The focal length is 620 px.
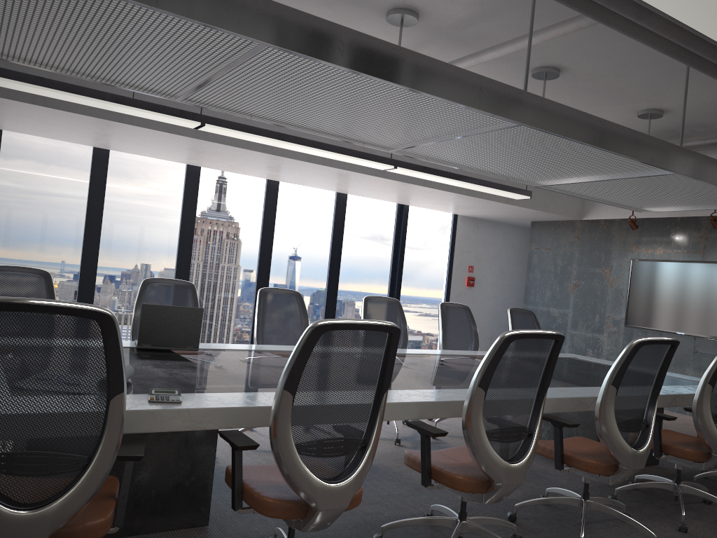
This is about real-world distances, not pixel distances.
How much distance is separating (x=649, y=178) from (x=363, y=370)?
3.52 m

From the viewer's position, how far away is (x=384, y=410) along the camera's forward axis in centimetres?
248

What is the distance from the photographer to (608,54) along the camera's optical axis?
16.8 feet

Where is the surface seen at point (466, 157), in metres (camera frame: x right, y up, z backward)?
(0.83, 0.85, -4.75)

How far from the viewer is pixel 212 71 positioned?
327cm

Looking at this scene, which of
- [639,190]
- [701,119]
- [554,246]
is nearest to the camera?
[639,190]

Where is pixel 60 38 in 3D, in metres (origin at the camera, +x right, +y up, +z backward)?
(-1.43, 1.11, -2.98)

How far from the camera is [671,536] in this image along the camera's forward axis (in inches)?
142

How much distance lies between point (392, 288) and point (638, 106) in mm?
4752

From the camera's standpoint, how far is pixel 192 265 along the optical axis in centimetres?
826

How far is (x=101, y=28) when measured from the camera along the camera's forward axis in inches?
110

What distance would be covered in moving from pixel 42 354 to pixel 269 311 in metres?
3.11

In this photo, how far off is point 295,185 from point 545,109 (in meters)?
5.71

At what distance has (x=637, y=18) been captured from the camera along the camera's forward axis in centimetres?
323

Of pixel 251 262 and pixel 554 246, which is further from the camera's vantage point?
pixel 554 246

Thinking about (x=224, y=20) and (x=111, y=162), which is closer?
(x=224, y=20)

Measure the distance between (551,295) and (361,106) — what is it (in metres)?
7.02

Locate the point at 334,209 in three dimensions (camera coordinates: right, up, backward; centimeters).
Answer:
(-37, 91, -939)

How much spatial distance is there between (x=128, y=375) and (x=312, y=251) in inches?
258

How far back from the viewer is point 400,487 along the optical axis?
13.1ft

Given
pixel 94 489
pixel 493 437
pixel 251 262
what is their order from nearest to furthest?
pixel 94 489, pixel 493 437, pixel 251 262

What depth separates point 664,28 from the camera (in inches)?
131

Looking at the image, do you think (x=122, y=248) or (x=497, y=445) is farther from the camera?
(x=122, y=248)
